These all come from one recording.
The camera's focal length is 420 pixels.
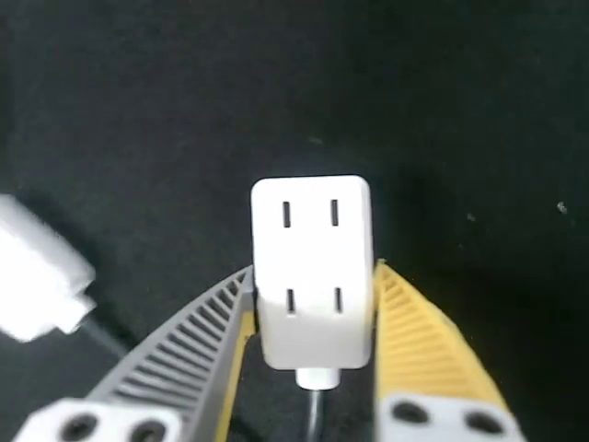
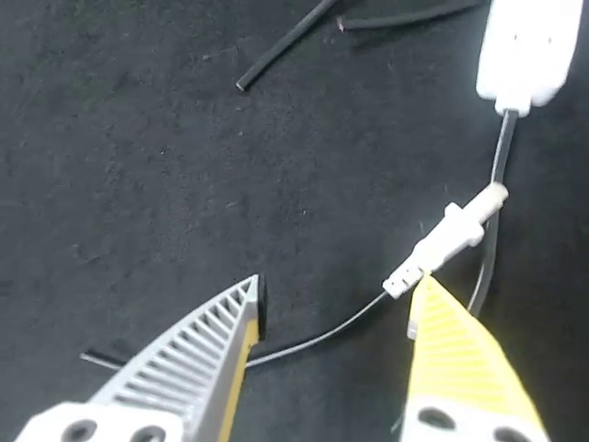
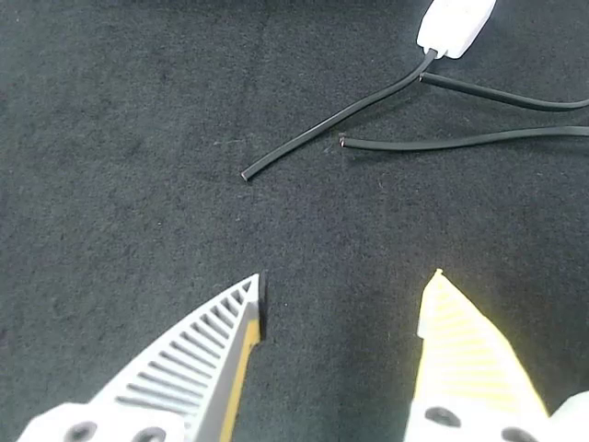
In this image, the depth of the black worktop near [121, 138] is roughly 22.7 cm.
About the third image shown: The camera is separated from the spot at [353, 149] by 21.7 cm.
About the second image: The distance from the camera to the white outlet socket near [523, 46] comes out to 15.7 cm.
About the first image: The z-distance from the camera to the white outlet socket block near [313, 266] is 10.7 cm.
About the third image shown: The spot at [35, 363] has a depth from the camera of 17.7 cm.
